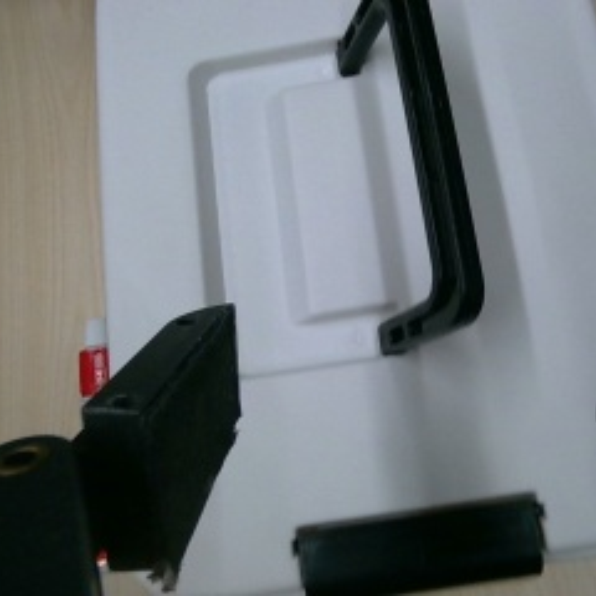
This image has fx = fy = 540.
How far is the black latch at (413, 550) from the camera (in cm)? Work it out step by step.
Real size ≈ 6.8 cm
Opposite edges: (298, 568), (541, 532)
Apparent size = √((541 − 298)² + (568 − 532)²) = 246 px
Distance = focal length × real size / apparent size = 540 × 6.8 / 246 = 14.9 cm
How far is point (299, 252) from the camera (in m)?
0.173
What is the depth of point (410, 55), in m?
0.140
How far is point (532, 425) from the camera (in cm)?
15.4
